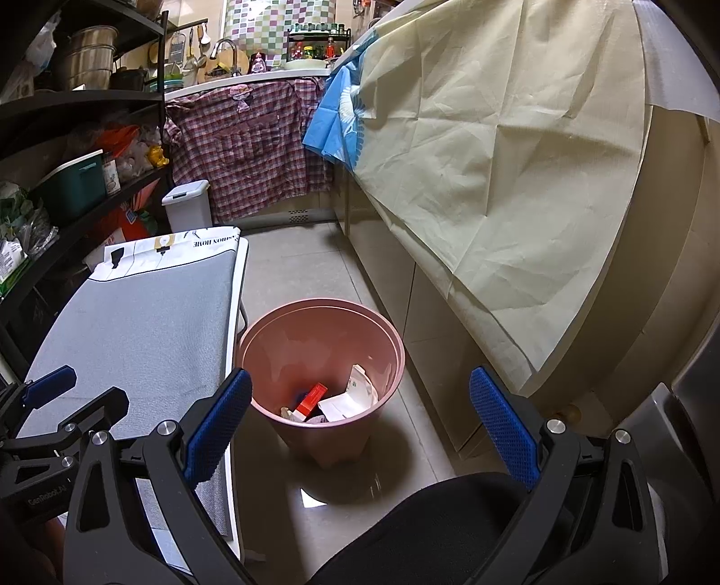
(1) How far away from the viewer does the surface at 402,321 sit?
Solution: Around 62.7 cm
(2) How far are the surface at 402,321 and the surface at 546,355 from each other?
Solution: Around 47.8 cm
(3) Which of the surface at 267,246 and the surface at 363,186 is the camera farther from?
Solution: The surface at 267,246
(4) Depth of the surface at 546,355 from the viewer?
Solution: Around 15.0 cm
